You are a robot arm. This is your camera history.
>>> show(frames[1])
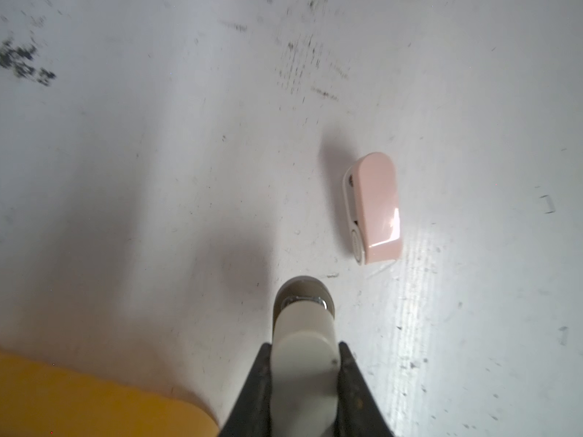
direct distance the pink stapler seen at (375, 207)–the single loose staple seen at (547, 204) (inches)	5.8
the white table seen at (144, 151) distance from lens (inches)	7.3
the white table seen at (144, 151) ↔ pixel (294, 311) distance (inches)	6.5
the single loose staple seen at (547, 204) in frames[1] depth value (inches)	6.9
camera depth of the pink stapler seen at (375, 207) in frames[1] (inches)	5.6
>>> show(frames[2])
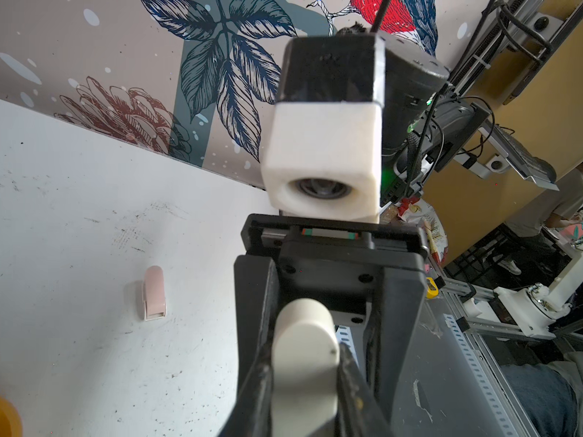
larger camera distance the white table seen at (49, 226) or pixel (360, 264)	white table seen at (49, 226)
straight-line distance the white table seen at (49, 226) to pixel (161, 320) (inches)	8.4
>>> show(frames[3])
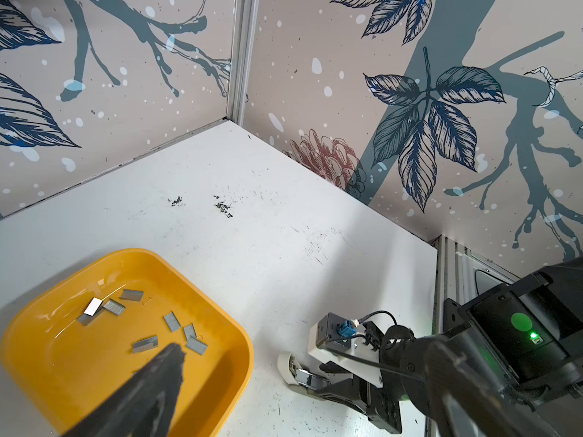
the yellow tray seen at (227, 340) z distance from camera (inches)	14.0
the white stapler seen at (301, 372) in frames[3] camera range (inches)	14.0
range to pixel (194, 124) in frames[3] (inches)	27.6
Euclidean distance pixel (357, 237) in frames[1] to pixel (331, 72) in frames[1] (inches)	4.7
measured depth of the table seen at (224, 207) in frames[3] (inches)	21.2
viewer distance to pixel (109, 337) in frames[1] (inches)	6.9
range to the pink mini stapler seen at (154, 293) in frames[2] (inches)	13.8
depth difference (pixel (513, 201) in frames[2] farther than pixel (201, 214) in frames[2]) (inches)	17.5
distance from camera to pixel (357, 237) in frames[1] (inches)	6.2
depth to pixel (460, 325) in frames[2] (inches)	25.5
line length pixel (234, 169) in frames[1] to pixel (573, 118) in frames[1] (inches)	10.4
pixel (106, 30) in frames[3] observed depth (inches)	16.6
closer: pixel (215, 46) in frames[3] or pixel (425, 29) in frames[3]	pixel (425, 29) in frames[3]
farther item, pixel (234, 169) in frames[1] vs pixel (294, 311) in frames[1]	pixel (234, 169) in frames[1]
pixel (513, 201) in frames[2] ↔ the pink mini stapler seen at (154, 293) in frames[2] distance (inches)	50.3
